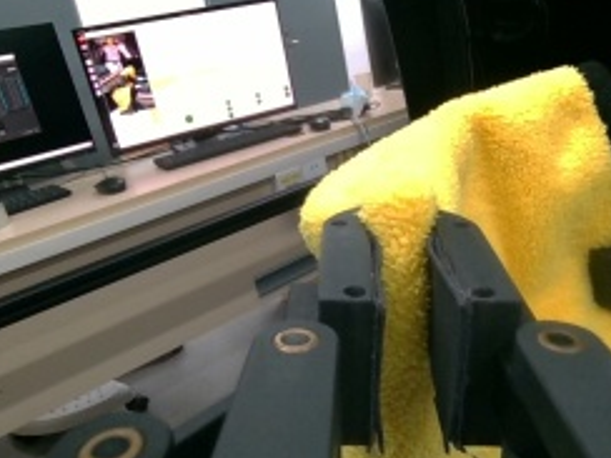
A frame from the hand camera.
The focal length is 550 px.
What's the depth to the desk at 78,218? 1.24m.
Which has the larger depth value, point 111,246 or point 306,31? Point 306,31.
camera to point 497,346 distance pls 0.07m.
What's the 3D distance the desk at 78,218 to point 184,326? 0.39m.
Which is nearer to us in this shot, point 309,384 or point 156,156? Point 309,384.
